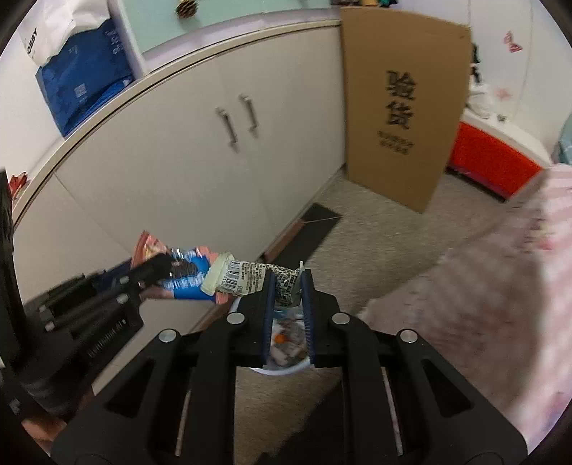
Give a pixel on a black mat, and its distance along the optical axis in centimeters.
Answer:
(308, 236), 92.7 centimeters

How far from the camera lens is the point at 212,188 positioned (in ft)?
1.672

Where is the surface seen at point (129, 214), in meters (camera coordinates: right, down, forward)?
(-0.312, -0.030, 0.361)

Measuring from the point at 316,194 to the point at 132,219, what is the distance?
30.12 inches

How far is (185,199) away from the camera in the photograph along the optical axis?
461mm

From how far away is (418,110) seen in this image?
0.565 m

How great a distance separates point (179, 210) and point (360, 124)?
72.8 centimetres

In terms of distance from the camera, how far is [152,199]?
391 millimetres

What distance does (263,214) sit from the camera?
0.725 m

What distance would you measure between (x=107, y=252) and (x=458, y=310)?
1.862 ft

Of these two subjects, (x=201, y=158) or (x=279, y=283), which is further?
(x=201, y=158)

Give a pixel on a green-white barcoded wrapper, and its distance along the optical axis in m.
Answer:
(247, 278), 0.131 m

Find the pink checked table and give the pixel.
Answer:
(503, 287)

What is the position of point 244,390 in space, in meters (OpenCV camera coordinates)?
(-0.146, 0.551, 0.619)

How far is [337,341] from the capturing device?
70 mm

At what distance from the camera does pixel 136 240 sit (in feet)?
1.303

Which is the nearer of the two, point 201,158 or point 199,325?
point 201,158

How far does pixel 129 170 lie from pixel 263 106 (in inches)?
13.93

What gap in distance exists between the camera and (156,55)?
30.4 cm

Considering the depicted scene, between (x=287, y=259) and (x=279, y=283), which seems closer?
(x=279, y=283)
